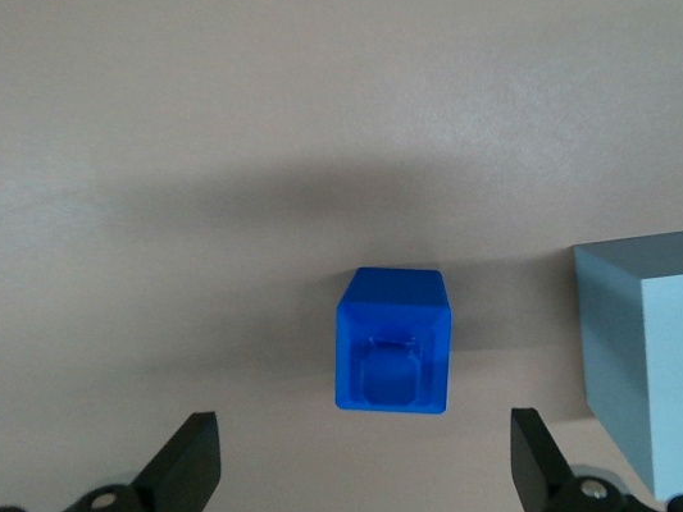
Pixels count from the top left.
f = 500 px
**Question:** Sideways adjustment for the blue block seen at (392, 344) in cm?
**Answer:** 0.7 cm right

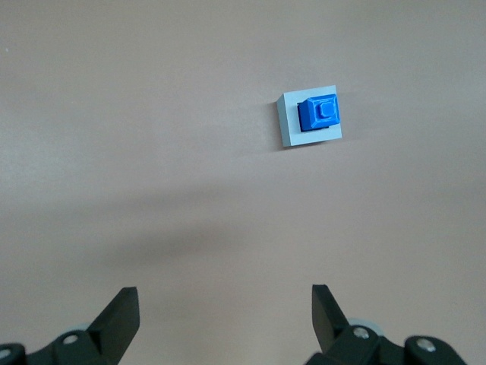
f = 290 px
**Question:** Sideways adjustment for the blue block seen at (294, 136) in cm?
**Answer:** 9.0 cm right

